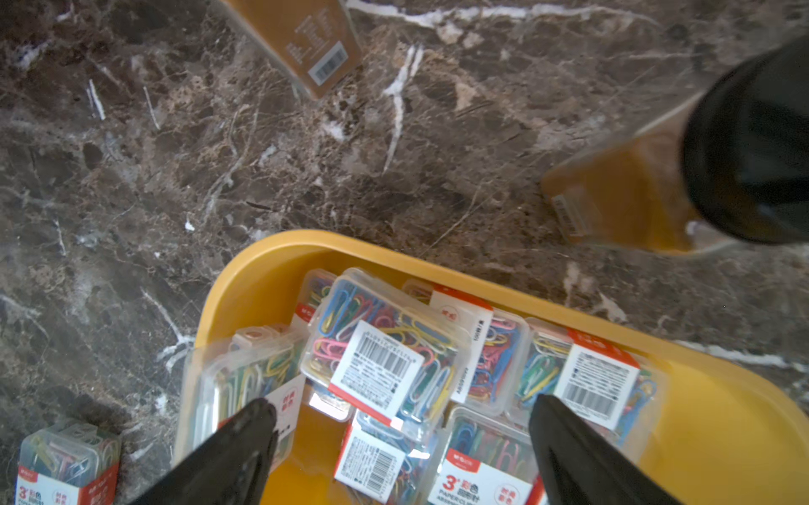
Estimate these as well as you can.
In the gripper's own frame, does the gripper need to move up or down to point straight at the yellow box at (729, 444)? down
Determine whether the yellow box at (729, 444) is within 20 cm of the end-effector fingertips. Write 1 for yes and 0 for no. 1
